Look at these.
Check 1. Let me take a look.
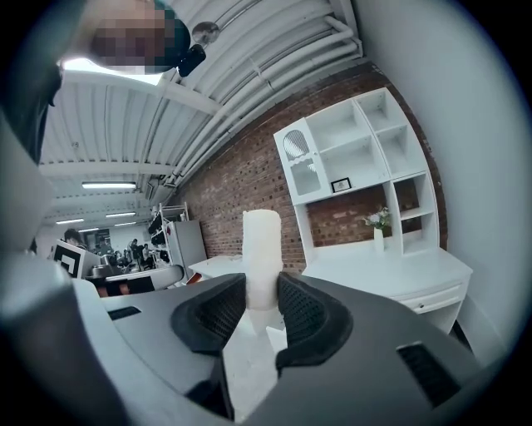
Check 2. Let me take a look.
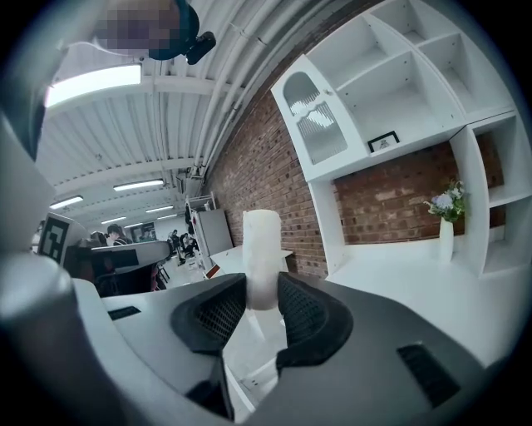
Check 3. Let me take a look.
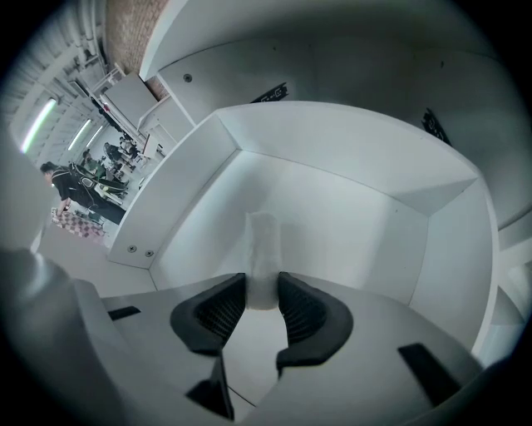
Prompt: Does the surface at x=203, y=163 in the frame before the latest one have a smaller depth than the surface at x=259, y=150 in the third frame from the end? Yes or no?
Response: No.

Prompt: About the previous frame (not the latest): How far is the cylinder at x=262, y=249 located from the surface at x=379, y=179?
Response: 0.78 metres.

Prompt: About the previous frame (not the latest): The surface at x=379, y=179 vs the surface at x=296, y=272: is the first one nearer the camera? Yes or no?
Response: Yes.

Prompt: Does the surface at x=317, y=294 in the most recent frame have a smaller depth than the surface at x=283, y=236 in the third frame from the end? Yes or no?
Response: Yes.

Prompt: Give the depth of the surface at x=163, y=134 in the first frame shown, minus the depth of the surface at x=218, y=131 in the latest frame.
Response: 1.35 metres.

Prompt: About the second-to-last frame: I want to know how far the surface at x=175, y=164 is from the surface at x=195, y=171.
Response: 0.47 metres.

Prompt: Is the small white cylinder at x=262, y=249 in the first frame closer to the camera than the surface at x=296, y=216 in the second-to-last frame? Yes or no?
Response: Yes.

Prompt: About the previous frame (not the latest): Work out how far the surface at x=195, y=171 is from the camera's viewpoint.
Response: 2.48 metres.

